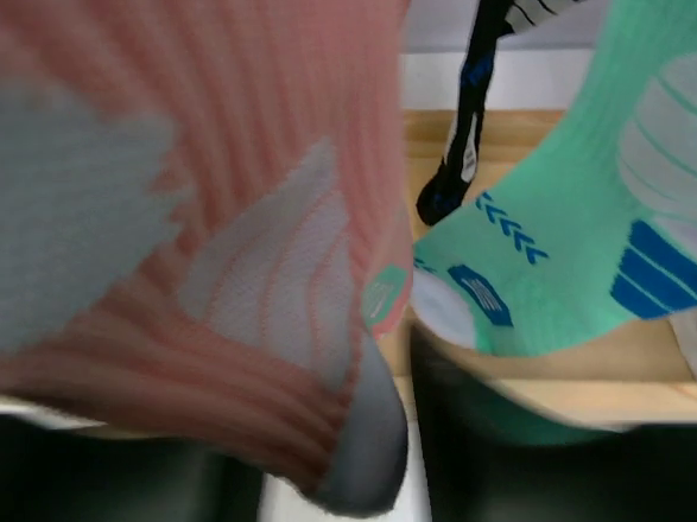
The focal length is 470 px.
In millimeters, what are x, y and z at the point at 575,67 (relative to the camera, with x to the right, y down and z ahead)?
(230, -197, 466)

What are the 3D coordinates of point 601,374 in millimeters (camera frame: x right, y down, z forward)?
(170, 76, 306)

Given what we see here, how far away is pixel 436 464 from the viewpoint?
7.2cm

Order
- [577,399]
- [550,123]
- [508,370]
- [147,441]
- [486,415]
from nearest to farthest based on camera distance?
[147,441] → [486,415] → [577,399] → [508,370] → [550,123]

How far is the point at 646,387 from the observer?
0.838ft

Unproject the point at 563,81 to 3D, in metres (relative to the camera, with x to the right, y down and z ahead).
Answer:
(0.213, -0.178, 0.456)

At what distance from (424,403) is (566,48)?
1.705ft

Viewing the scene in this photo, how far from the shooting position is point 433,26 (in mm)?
495

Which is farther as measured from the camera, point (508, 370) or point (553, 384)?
point (508, 370)

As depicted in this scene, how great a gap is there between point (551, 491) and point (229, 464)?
0.136 feet

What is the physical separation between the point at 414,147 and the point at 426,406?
1.106ft

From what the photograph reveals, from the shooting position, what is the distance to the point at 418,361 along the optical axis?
0.108 metres

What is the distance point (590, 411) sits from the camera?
0.834ft

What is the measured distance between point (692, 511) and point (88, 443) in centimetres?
4.3

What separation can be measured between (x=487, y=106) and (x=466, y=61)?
192mm

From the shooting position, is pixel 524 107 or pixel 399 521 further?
pixel 524 107

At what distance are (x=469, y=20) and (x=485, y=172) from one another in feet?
0.655

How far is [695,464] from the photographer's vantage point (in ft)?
0.105

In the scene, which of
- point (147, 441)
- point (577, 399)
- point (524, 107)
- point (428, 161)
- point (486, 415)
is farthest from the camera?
point (524, 107)

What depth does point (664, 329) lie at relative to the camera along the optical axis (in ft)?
1.045

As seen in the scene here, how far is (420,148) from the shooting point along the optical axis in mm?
396

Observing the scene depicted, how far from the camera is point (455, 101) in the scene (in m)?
0.451
